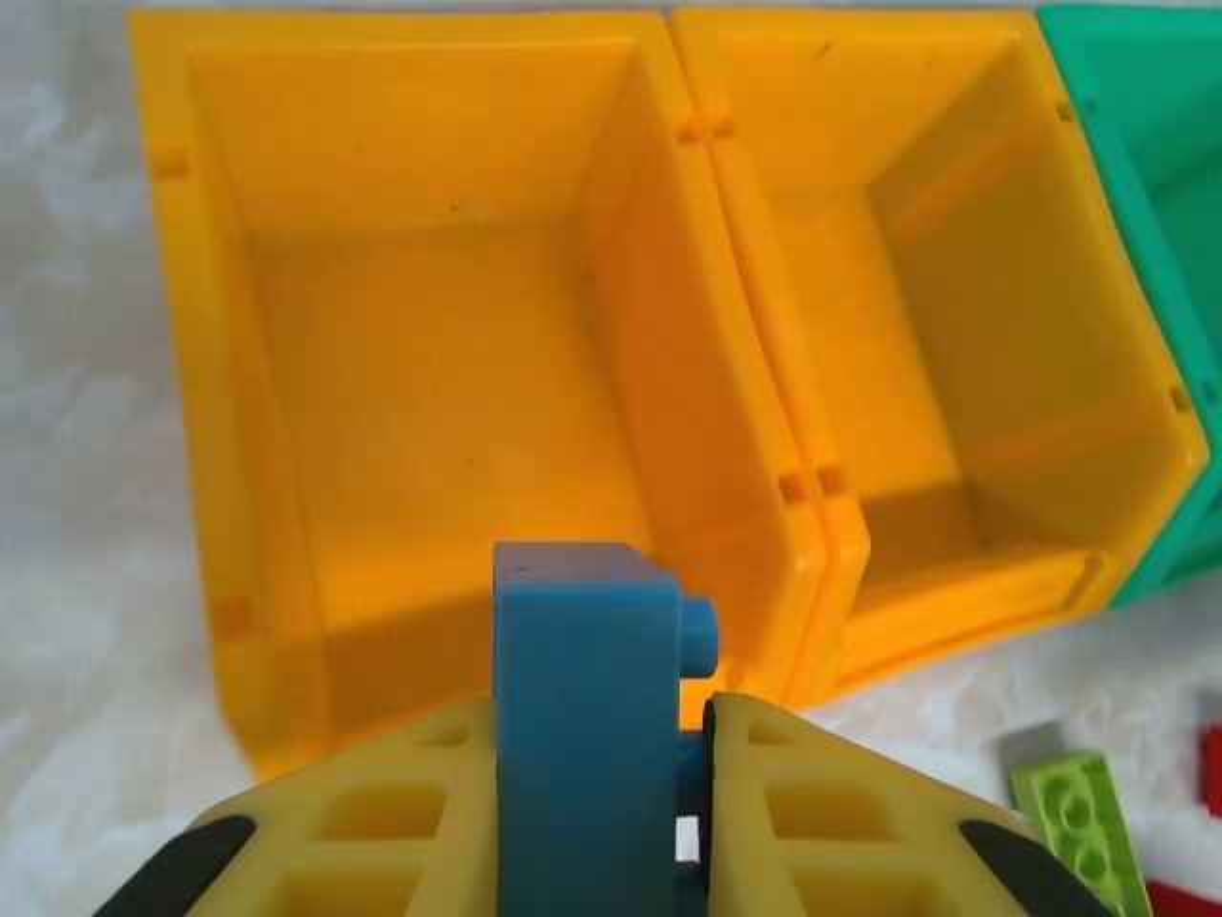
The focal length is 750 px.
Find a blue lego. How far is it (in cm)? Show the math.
Pixel: (600, 631)
Endpoints: (499, 729), (676, 729)
Size in pixels = 676 - 499 = 177 px
Physical size ≈ 1.8 cm
Depth = focal length · physical size / size in pixels = 750 · 1.8 / 177 = 7.6 cm
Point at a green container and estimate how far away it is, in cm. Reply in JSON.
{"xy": [1138, 65], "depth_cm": 25.4}
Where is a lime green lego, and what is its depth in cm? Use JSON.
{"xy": [1066, 797], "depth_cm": 23.9}
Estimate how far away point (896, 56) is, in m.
0.214
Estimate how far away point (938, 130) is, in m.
0.251
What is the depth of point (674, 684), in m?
0.075
